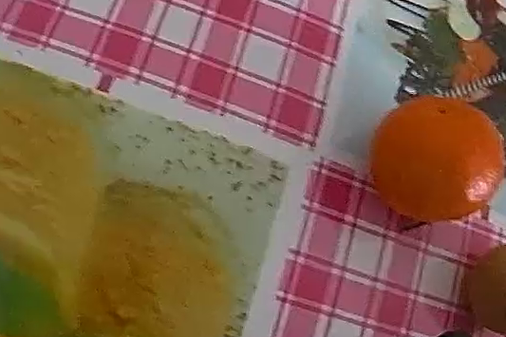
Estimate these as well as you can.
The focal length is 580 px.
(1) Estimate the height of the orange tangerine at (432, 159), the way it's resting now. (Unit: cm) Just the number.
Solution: 3.0
